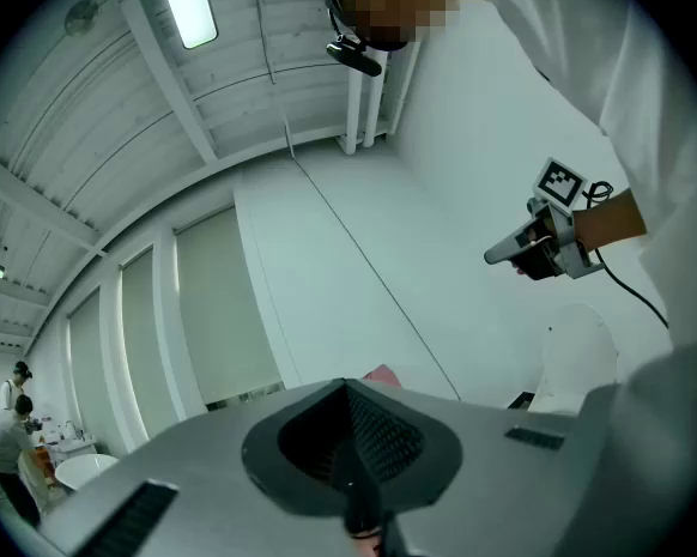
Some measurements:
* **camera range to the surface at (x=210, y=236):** 1397 mm
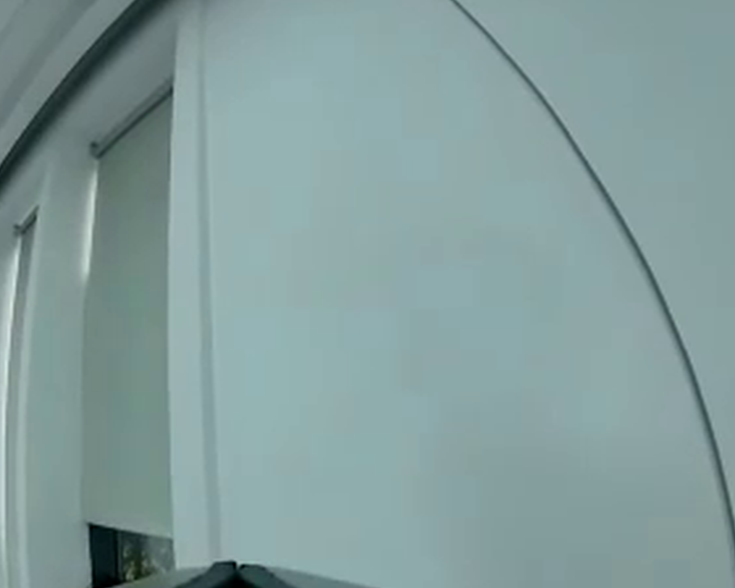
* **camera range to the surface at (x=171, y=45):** 1284 mm
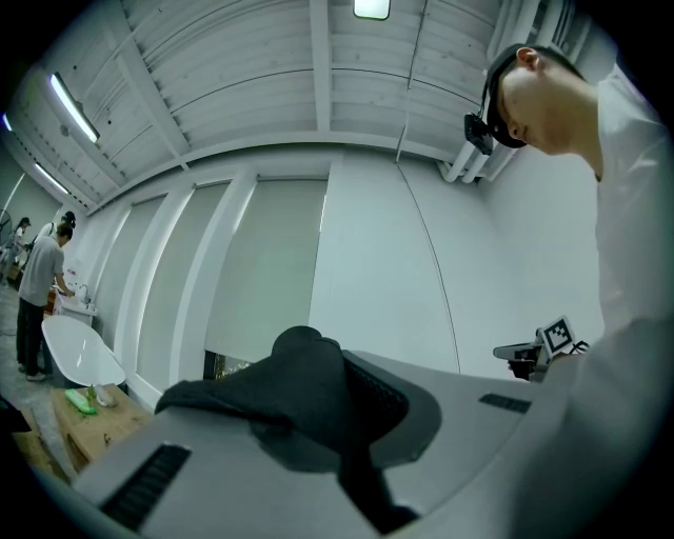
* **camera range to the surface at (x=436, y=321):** 778 mm
